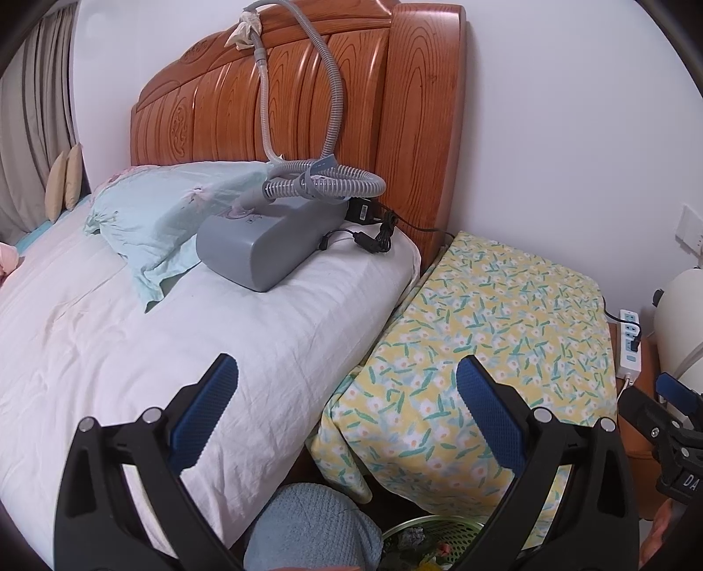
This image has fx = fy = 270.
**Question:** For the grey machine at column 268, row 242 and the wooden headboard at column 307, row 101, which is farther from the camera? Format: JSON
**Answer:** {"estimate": "wooden headboard"}

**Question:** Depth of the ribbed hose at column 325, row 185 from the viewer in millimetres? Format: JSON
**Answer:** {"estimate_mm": 293}

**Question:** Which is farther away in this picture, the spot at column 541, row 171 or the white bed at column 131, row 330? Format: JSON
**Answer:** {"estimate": "spot at column 541, row 171"}

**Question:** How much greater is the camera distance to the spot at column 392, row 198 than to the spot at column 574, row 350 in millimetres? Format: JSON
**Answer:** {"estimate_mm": 196}

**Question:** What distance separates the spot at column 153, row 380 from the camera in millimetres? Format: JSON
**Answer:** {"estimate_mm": 234}

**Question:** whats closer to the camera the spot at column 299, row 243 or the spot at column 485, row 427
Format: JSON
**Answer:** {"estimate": "spot at column 485, row 427"}

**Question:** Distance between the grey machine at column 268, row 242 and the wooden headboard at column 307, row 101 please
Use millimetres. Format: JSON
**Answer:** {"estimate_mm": 359}

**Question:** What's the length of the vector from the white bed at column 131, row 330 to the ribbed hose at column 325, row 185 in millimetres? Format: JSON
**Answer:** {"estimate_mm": 337}

